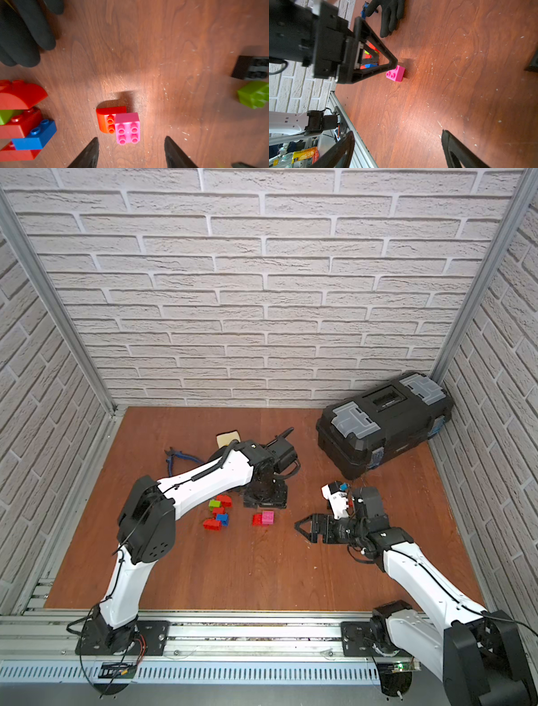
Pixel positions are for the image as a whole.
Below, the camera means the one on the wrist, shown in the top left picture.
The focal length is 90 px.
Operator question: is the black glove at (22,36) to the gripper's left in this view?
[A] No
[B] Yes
[B]
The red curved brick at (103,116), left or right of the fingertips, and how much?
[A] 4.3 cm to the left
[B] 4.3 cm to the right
[A]
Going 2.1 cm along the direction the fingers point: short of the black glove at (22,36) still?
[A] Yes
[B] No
[A]
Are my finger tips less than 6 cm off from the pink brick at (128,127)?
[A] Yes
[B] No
[A]
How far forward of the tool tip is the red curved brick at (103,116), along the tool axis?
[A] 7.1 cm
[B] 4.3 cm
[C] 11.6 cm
[B]
